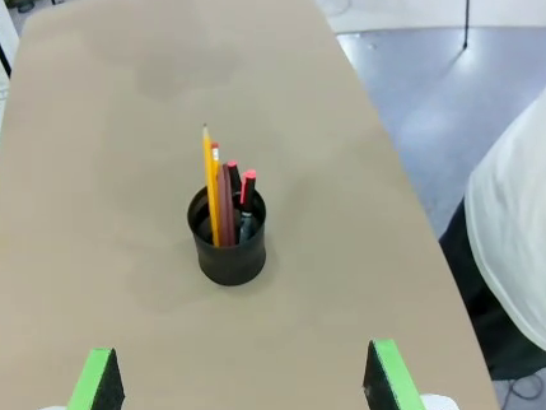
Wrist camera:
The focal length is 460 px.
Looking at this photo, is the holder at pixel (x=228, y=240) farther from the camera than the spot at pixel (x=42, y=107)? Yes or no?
no

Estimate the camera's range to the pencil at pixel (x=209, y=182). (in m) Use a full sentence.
Measured from the camera, the pencil at pixel (x=209, y=182) is 0.482 meters away.

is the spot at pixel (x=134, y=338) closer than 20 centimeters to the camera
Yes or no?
no

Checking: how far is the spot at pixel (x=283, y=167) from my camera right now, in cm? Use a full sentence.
Along the camera's viewing axis, the spot at pixel (x=283, y=167) is 63.2 centimeters out.

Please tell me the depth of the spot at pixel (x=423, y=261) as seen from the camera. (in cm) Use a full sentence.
The z-distance from the camera to the spot at pixel (x=423, y=261) is 55.6 centimeters.

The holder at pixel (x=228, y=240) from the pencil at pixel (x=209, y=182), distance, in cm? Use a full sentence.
The vector from the holder at pixel (x=228, y=240) to the pencil at pixel (x=209, y=182) has a length of 6.9 centimeters.

